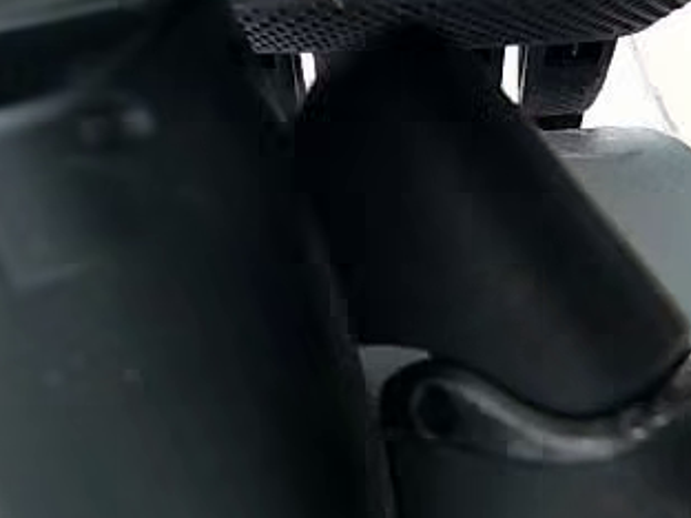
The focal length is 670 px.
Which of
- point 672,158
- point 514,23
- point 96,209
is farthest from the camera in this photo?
point 672,158

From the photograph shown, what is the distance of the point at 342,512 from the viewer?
0.065 metres

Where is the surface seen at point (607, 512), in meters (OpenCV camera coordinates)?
(0.024, 0.023, 0.059)

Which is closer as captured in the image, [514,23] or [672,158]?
[514,23]

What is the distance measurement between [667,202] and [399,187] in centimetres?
5.1

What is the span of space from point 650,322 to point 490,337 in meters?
0.015

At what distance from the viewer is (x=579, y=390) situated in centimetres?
6.0

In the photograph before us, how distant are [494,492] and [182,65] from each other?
0.048 m

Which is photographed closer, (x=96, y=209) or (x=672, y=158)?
(x=96, y=209)

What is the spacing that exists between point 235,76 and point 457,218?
24mm

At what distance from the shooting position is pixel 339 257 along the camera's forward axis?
0.070 meters

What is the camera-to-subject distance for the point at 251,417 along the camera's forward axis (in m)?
0.059

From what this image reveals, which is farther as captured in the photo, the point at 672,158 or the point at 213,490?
the point at 672,158

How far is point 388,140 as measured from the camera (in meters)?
0.067

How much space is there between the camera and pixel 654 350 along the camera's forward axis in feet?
0.198

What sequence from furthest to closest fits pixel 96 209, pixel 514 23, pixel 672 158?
pixel 672 158
pixel 514 23
pixel 96 209

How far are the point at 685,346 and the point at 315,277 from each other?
37mm

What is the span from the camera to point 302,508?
6.2 cm

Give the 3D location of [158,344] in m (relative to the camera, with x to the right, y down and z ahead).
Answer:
(-0.015, 0.007, 0.057)

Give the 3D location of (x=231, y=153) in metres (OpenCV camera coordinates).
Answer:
(-0.010, -0.009, 0.059)

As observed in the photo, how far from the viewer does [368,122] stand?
0.068 m

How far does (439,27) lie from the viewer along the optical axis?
0.073 m
